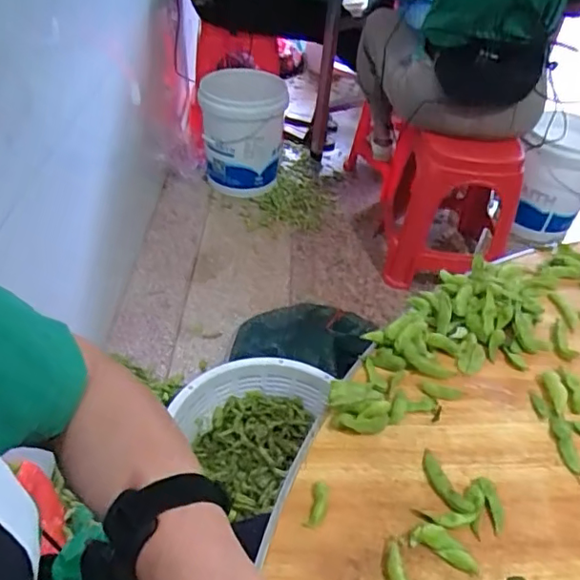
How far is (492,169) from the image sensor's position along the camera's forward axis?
1.45 metres

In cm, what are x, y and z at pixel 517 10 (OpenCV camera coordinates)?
(51.9, -63.7, 126.6)

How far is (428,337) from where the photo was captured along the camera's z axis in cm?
52.0

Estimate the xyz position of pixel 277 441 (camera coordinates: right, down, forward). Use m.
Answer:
(-0.026, 0.303, 1.112)

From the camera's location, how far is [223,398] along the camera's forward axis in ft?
3.77

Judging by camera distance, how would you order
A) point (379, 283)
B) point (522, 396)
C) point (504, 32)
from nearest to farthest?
point (522, 396), point (504, 32), point (379, 283)

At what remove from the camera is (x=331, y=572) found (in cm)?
37.2

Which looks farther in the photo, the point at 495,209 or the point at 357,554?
the point at 495,209

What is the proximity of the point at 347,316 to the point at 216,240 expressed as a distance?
54.7 centimetres

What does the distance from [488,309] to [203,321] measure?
108.6cm

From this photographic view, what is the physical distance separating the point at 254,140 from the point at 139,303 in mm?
641

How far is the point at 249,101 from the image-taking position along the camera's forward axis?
1745 mm

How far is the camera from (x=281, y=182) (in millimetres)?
2047

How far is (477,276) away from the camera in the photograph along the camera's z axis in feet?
1.91

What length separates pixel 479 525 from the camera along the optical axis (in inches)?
15.83

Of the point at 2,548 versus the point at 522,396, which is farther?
the point at 522,396

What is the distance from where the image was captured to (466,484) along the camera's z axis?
1.397 feet

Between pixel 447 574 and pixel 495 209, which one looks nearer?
pixel 447 574

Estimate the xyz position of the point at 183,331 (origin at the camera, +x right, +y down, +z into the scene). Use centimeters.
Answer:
(-29.0, 11.3, 151.4)

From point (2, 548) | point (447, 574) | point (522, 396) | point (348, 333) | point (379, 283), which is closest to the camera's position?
point (2, 548)

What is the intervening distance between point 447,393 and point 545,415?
0.276ft

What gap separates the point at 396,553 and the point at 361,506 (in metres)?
0.04

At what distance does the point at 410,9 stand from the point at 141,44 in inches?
37.49
